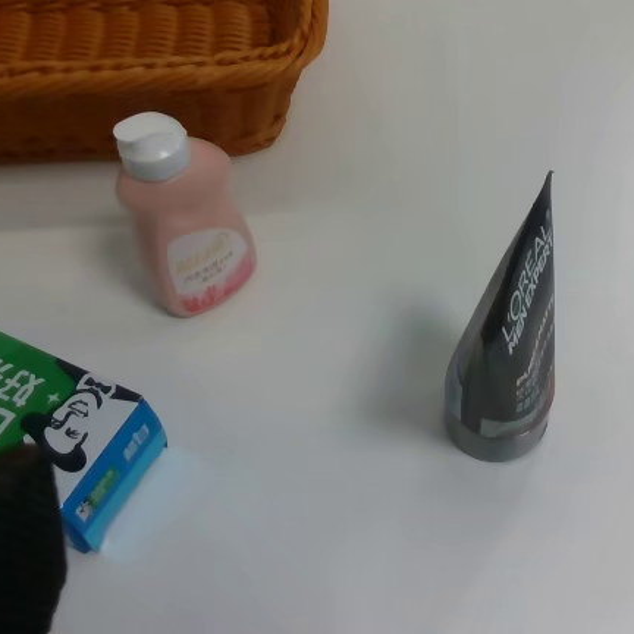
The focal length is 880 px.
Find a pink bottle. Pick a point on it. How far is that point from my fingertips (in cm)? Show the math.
Where the fingertips would meet: pixel (433, 514), depth ≈ 12.0 cm
Pink bottle: pixel (198, 248), depth ≈ 41.4 cm
Ahead = object depth − fingertip depth = 41.4 − 12.0 = 29.4 cm
Right of the fingertips ≈ -9.8 cm
Down from the fingertips ≈ -4.9 cm
Total distance = √(ahead² + right² + down²) = √(29.4² + (-9.8)² + (-4.9)²) = 31.4 cm
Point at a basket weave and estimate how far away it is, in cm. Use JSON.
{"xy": [71, 31], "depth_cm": 55.9}
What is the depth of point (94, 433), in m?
0.36
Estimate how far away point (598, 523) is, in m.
0.38
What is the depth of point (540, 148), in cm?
51.2
